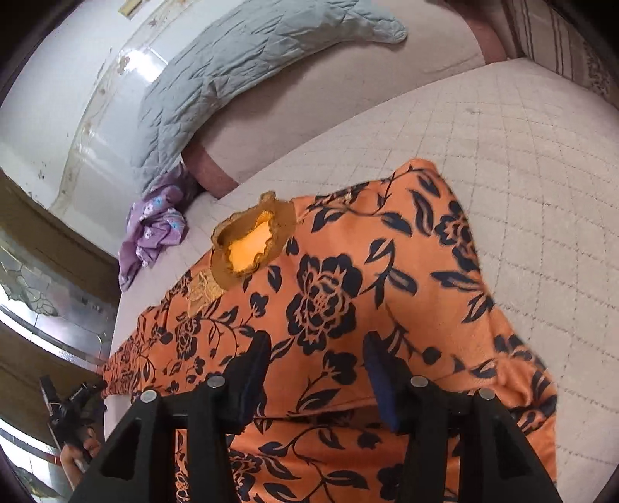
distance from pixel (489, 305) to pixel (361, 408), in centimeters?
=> About 10.8 cm.
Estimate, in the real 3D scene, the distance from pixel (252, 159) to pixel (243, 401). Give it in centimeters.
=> About 50.6 cm.
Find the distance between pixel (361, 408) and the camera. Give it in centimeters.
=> About 13.9 cm.
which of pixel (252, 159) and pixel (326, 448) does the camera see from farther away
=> Pixel (252, 159).
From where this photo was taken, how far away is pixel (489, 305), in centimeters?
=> About 11.9 cm.
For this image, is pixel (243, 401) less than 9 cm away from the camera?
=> Yes.
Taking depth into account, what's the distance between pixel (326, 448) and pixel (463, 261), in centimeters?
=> About 15.6 cm.
